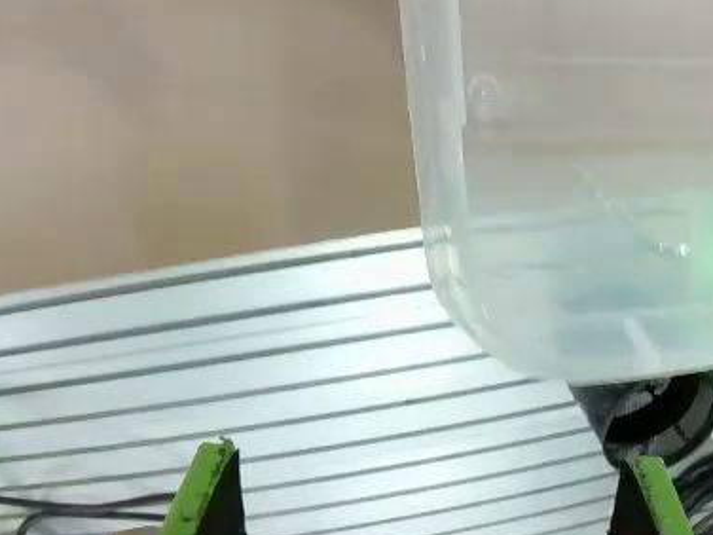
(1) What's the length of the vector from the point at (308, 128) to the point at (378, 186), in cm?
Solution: 3.7 centimetres
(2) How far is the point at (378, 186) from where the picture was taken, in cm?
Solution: 25.9 centimetres
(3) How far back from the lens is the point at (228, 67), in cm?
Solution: 22.2 centimetres
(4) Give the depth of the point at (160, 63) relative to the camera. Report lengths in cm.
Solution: 21.4 centimetres
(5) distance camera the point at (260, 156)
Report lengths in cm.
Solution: 24.1 centimetres
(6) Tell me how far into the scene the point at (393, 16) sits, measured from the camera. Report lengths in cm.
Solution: 22.9 centimetres
